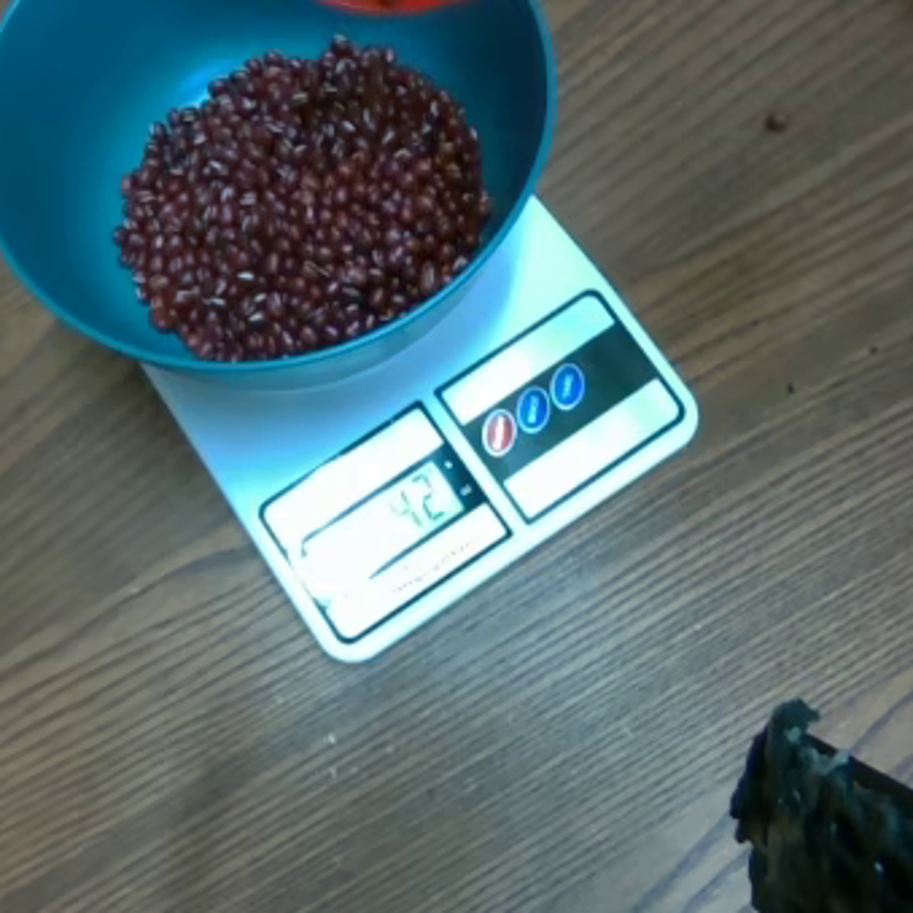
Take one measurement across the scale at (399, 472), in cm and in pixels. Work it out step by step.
Actual size: about 15.1 cm
Opposite edges: (244, 522), (609, 288)
Size in the image = sqrt((609 - 244)^2 + (522 - 288)^2) = 434 px
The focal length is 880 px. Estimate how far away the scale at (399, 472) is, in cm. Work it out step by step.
Depth = focal length * actual size / size in the image = 880 * 15.1 / 434 = 30.6 cm
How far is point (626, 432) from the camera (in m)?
0.30
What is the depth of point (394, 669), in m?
0.30
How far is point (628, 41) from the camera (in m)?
0.36
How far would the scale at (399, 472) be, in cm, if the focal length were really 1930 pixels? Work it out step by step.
Depth = focal length * actual size / size in the image = 1930 * 15.1 / 434 = 67.1 cm
